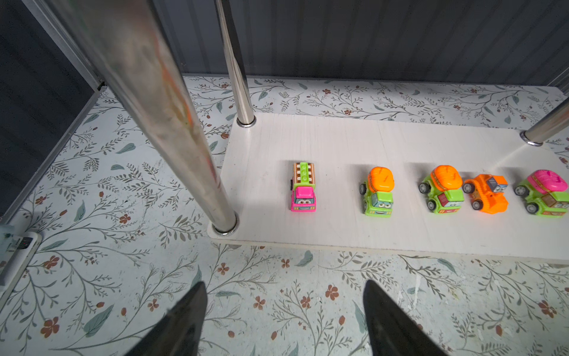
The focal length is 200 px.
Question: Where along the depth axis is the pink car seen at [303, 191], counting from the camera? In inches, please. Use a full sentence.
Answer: From the viewpoint of this photo, the pink car seen at [303, 191] is 8.8 inches away.

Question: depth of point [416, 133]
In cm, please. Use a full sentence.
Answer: The camera sees point [416, 133] at a depth of 31.8 centimeters.

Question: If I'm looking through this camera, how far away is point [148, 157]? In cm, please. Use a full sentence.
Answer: From the viewpoint of this photo, point [148, 157] is 35.3 centimeters away.

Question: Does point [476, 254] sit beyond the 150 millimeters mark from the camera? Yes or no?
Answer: Yes

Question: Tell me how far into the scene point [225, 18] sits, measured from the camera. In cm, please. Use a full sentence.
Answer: The range from the camera to point [225, 18] is 20.2 centimeters.

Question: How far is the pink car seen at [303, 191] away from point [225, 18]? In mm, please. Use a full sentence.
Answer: distance from the pink car seen at [303, 191] to point [225, 18] is roughly 184 millimeters

